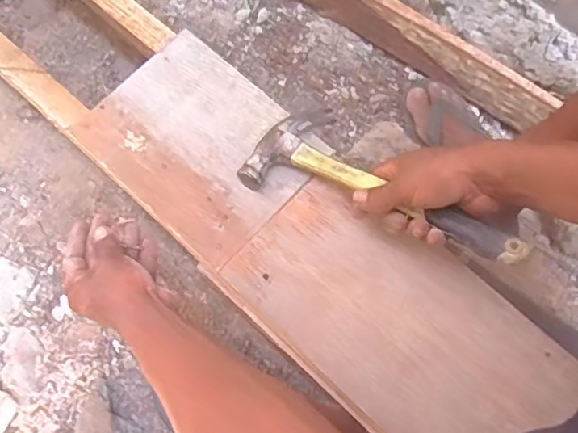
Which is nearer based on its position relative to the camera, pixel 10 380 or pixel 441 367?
pixel 441 367

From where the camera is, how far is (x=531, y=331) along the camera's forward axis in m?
0.545

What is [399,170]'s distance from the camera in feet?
1.635

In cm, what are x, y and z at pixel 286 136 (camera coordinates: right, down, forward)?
(-0.3, -8.2, 58.0)

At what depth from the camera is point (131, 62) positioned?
2.577ft

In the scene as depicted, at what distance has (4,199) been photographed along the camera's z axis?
705 mm

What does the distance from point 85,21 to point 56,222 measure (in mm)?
305

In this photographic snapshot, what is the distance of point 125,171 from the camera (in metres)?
0.589

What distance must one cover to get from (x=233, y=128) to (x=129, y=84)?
0.125 m

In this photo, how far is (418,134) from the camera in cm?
75.7

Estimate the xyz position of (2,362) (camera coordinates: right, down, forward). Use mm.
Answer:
(-323, 164, 633)

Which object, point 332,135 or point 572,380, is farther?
point 332,135

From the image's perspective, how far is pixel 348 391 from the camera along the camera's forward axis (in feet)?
1.741

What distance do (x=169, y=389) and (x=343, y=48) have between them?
23.08 inches

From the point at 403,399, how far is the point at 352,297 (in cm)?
10.6

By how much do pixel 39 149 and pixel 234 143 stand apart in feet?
0.943

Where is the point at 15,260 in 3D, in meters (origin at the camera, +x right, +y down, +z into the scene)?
(-0.328, 0.053, 0.673)

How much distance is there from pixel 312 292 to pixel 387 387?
0.373 ft

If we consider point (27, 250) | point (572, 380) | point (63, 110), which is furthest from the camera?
point (27, 250)

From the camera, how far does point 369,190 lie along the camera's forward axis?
0.521 metres

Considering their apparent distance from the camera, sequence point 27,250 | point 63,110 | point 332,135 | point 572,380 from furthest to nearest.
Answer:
point 332,135
point 27,250
point 63,110
point 572,380

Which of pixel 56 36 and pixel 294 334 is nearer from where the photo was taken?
pixel 294 334

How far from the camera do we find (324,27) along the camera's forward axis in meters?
0.819
